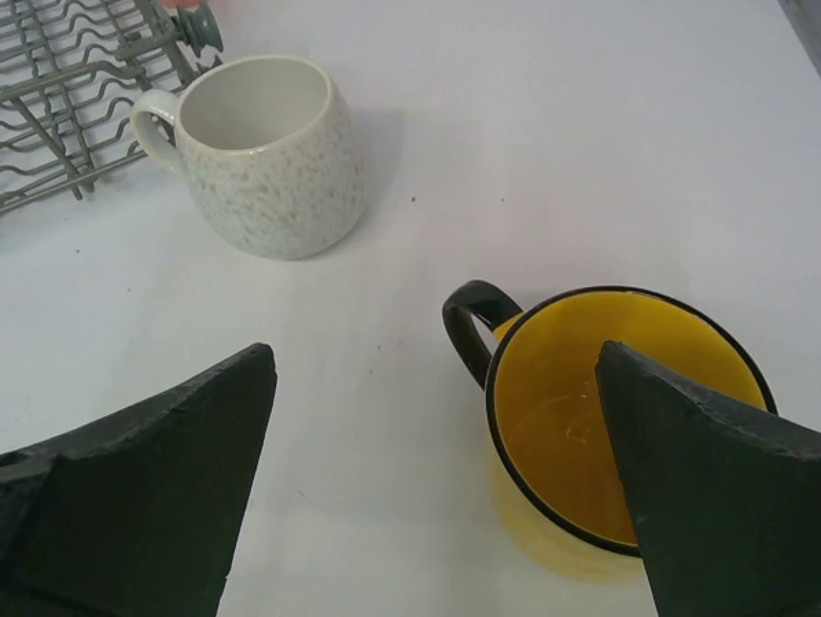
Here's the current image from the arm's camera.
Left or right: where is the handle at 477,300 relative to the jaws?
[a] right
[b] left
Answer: [a] right
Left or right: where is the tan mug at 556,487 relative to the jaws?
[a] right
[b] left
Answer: [a] right
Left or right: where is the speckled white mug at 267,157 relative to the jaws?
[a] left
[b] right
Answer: [a] left
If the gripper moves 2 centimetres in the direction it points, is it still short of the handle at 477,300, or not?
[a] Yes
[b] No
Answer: [a] Yes
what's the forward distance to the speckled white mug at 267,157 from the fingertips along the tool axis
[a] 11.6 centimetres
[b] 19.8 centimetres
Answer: [a] 11.6 centimetres
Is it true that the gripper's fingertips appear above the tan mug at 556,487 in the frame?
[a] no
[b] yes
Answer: [b] yes
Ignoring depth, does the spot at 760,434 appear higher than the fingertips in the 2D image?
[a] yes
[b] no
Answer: [b] no
